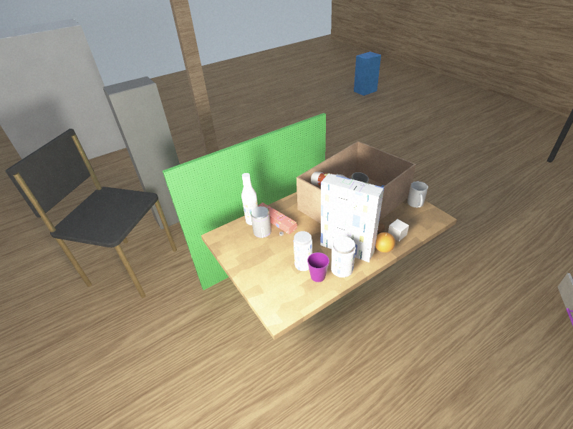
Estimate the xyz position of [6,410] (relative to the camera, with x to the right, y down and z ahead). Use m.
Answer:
(-1.287, 0.902, 1.603)

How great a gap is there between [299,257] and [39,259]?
6.693 ft

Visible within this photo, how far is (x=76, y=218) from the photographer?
6.288 ft

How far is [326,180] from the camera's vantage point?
1.16 m

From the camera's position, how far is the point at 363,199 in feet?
3.66

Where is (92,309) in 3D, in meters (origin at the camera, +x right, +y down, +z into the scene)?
(-1.112, 0.549, 2.004)

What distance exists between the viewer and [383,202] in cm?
138.7

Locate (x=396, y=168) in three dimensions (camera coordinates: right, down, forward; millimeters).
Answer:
(478, -201, 1520)

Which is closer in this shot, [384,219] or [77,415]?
[384,219]

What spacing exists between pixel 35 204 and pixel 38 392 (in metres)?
0.90

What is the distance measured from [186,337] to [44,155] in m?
1.17

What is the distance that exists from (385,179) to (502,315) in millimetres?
1001

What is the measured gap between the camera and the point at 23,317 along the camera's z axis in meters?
1.99

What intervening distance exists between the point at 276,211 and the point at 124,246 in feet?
4.71

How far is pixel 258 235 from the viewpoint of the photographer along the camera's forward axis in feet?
4.56

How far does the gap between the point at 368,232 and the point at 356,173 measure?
0.985ft

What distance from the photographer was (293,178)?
200.5 centimetres

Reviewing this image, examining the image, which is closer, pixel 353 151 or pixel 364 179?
pixel 364 179

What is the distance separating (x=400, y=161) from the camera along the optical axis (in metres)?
1.48

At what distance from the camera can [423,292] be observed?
196.9 centimetres
